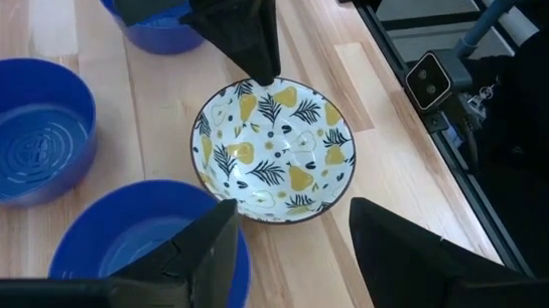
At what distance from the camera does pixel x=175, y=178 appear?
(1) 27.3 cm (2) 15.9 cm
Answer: 1
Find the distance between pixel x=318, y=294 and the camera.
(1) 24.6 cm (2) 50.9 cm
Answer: 1
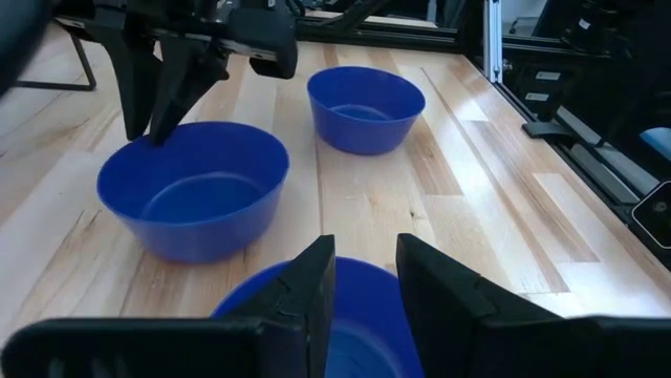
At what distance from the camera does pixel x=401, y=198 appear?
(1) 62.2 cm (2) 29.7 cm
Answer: 2
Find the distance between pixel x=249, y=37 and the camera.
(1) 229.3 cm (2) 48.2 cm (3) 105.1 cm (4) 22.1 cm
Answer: 4
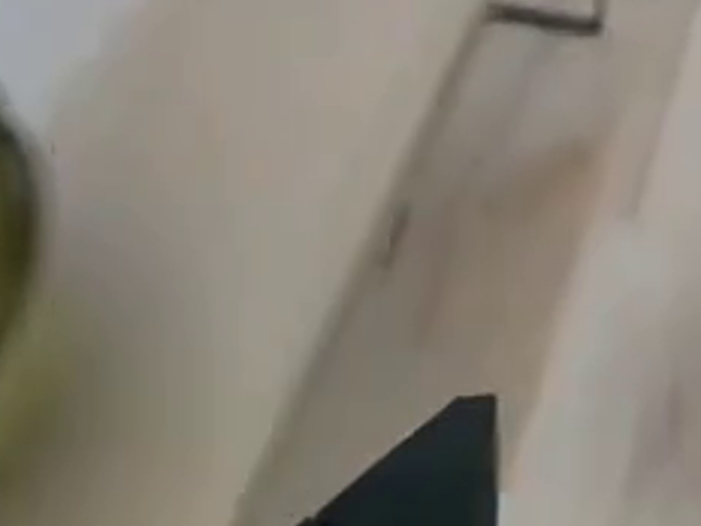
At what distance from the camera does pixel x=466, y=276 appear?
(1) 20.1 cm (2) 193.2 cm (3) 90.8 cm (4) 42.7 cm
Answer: 4
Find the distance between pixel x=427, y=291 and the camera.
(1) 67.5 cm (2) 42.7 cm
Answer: 2
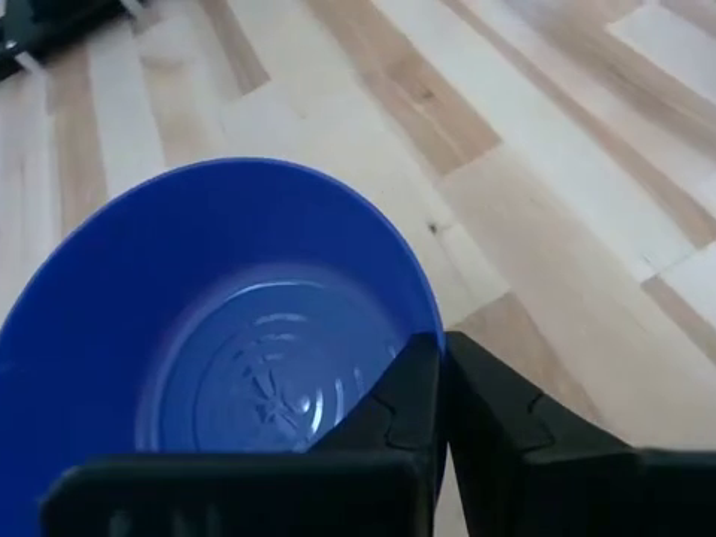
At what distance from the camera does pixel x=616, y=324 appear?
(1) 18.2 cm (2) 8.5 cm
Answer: 1
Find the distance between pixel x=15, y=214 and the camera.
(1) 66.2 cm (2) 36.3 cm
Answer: 2
